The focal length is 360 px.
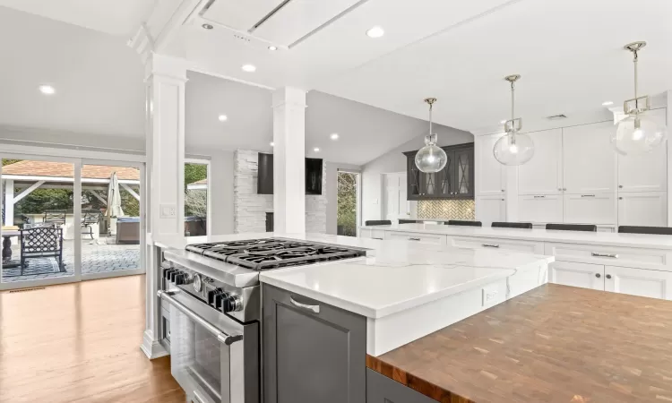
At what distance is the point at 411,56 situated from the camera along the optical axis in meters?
3.06

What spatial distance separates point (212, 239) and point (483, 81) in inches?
119

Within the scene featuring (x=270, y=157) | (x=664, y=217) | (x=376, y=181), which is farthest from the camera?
(x=376, y=181)

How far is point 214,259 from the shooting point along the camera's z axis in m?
1.72

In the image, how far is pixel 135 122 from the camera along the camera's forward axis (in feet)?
17.0

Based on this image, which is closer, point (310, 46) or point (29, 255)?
point (310, 46)

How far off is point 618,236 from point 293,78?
3063 mm

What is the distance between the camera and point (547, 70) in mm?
3303

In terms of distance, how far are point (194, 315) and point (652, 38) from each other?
3595 mm

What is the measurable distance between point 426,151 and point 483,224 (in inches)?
116

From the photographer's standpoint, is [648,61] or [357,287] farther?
[648,61]

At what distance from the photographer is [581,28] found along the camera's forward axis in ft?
8.14

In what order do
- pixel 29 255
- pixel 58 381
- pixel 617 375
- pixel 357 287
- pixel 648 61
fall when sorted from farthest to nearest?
pixel 29 255 → pixel 648 61 → pixel 58 381 → pixel 357 287 → pixel 617 375

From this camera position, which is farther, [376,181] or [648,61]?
[376,181]

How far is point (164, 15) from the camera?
229cm

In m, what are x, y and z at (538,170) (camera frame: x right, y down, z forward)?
(3.07, -0.47, 5.44)

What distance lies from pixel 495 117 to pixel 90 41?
5.08m

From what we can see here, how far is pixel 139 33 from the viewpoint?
8.48 feet

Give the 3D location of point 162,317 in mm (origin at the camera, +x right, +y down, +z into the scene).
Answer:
(-1320, 883, 2727)

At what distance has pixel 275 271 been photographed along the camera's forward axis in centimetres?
141

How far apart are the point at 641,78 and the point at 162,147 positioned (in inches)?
176

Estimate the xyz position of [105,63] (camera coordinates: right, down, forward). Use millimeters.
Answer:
(-2556, -1534, 3969)

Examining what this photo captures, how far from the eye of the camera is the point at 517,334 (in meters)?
1.04
